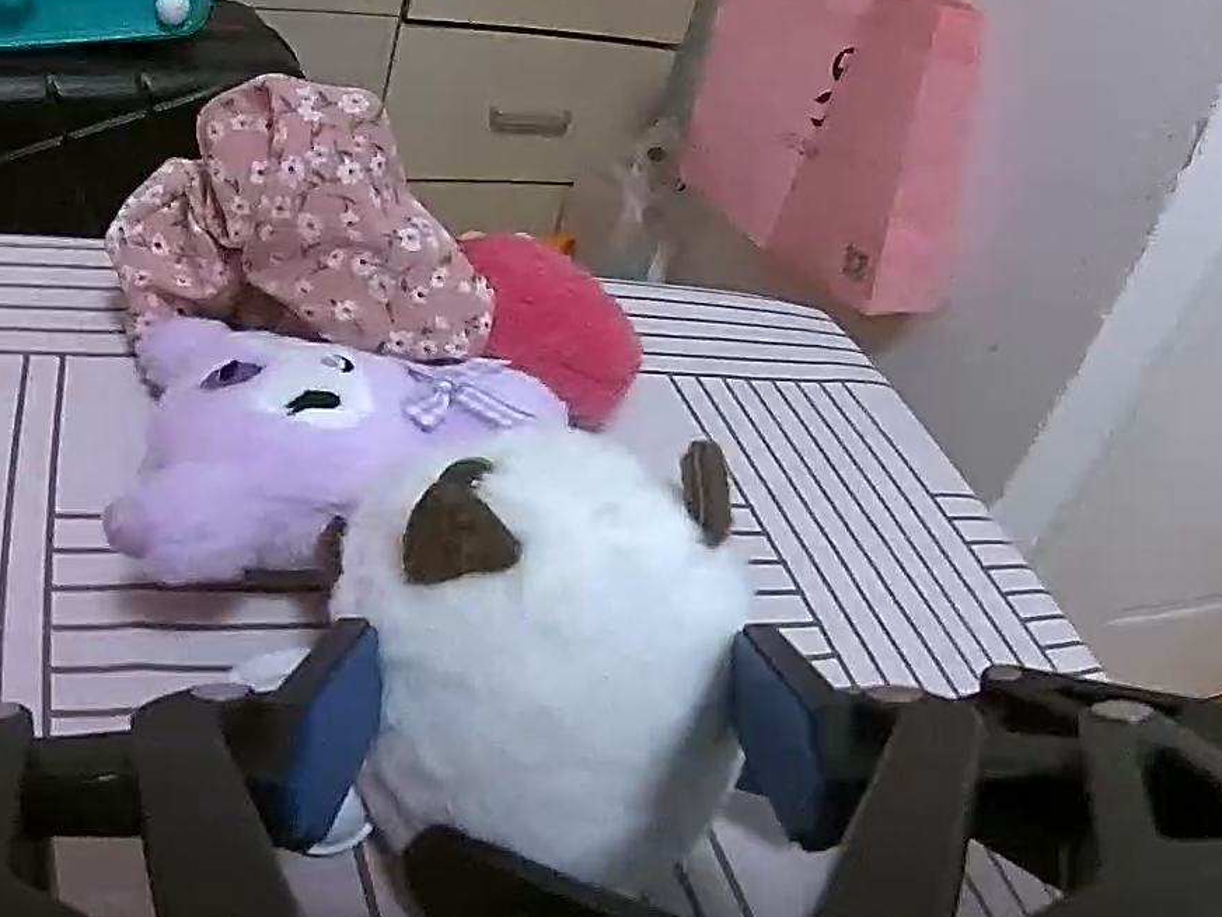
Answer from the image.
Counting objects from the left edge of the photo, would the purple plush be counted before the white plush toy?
Yes
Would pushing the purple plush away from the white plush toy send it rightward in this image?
No
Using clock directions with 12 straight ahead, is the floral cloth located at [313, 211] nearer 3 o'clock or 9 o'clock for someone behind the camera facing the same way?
9 o'clock
